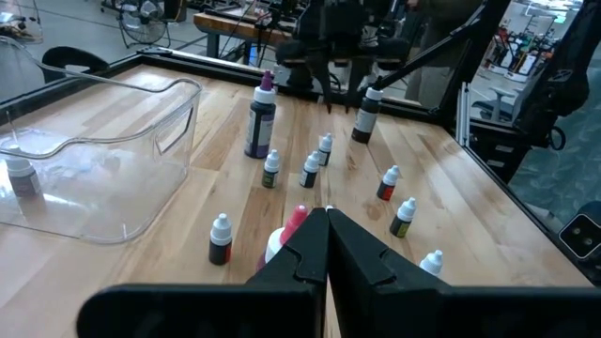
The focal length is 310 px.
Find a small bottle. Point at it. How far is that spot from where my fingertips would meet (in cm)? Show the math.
Where the fingertips would meet: at (331, 225), depth ≈ 11.0 cm
Small bottle: at (401, 222), depth ≈ 33.6 cm
Forward = object depth − fingertip depth = 33.6 − 11.0 = 22.6 cm
Right of the fingertips ≈ 9.9 cm
Down from the fingertips ≈ 3.6 cm
Distance = √(forward² + right² + down²) = √(22.6² + 9.9² + 3.6²) = 24.9 cm
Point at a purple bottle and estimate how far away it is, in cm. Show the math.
Location: (261, 115)
Opposite edges: (255, 158), (268, 70)
Span in pixels = √((268 − 255)² + (158 − 70)²) = 89 px
True span ≈ 11.9 cm
Depth = focal length × true span ÷ span in pixels = 310 × 11.9 ÷ 89 = 41.4 cm
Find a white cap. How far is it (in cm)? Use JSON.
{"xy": [433, 261], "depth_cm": 26.2}
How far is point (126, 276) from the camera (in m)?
0.234
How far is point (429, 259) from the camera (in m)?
0.265
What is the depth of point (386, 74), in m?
0.632
